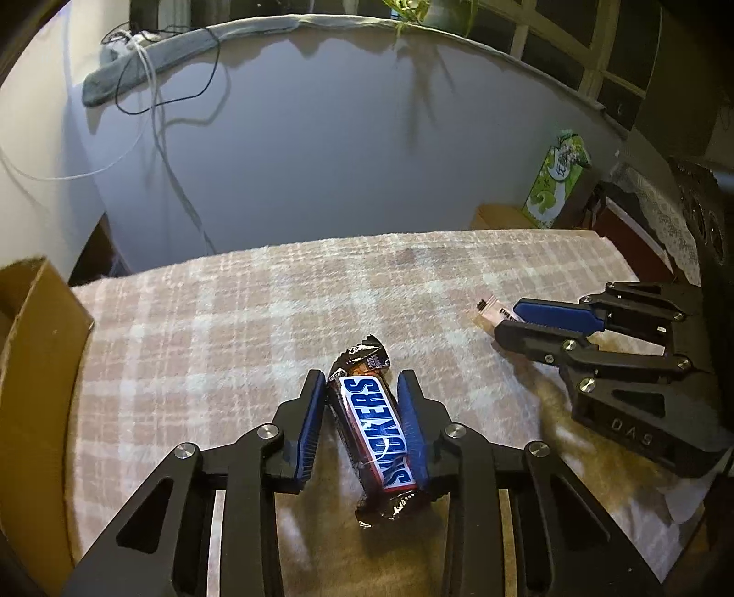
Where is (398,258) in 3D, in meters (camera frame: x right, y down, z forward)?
(0.025, -0.031, 0.189)

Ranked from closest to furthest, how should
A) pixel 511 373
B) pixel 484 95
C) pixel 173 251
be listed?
pixel 511 373 < pixel 484 95 < pixel 173 251

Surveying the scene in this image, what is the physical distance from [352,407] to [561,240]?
27.5 cm

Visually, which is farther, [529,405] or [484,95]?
[484,95]

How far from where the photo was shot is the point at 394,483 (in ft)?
0.28

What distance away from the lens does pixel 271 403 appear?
0.13 metres

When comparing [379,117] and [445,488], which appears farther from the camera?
[379,117]

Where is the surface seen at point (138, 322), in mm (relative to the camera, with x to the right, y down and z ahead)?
(-144, 11, 140)

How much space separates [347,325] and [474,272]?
0.10 metres

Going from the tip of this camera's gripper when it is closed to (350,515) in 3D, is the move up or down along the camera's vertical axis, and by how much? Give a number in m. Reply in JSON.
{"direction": "down", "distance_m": 0.057}

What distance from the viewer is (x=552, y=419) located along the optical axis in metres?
0.13

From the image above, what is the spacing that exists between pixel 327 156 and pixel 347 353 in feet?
1.66

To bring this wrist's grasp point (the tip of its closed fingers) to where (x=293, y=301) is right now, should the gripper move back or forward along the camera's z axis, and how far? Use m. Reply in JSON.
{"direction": "forward", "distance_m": 0.033}

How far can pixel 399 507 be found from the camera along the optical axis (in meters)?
0.09

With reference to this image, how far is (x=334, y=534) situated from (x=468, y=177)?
743 mm

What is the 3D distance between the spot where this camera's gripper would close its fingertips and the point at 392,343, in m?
0.03

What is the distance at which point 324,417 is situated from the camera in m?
0.12

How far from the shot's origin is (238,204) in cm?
53.8

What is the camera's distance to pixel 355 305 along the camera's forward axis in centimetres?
16.5

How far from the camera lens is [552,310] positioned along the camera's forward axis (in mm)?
138

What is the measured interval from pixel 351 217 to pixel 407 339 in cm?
55.1

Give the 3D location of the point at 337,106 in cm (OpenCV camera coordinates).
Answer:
(-4.5, -37.0, 43.2)

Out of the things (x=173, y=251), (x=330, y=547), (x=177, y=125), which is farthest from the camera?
(x=173, y=251)

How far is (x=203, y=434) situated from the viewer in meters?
0.11

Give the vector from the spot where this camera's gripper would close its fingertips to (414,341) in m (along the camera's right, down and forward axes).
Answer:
(0.030, -0.014, 0.024)

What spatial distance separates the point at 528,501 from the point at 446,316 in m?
0.12

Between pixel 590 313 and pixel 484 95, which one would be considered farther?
pixel 484 95
